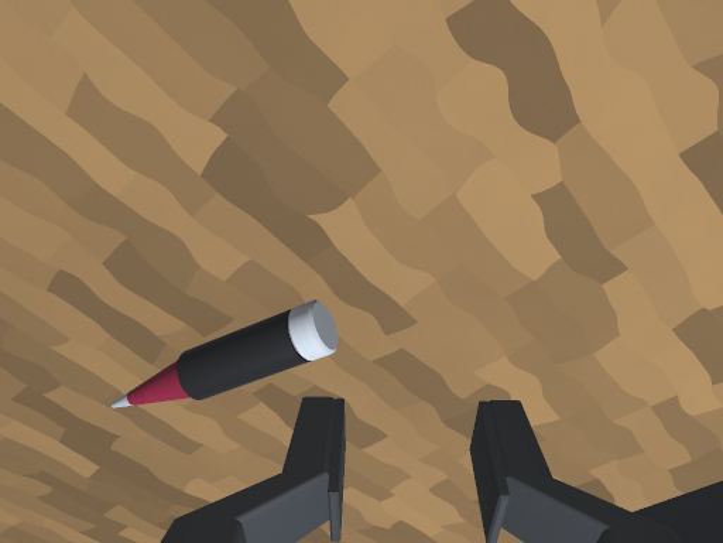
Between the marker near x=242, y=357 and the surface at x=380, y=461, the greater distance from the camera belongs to the surface at x=380, y=461.
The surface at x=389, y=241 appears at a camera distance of 6.2 inches.
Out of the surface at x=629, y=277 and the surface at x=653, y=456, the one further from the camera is the surface at x=653, y=456.
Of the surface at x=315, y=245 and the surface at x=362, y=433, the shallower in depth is the surface at x=315, y=245.
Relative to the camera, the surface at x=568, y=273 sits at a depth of 6.4 inches.
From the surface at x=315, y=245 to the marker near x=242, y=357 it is 1.7 inches.
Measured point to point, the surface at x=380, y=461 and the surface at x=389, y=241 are 4.6 inches apart.
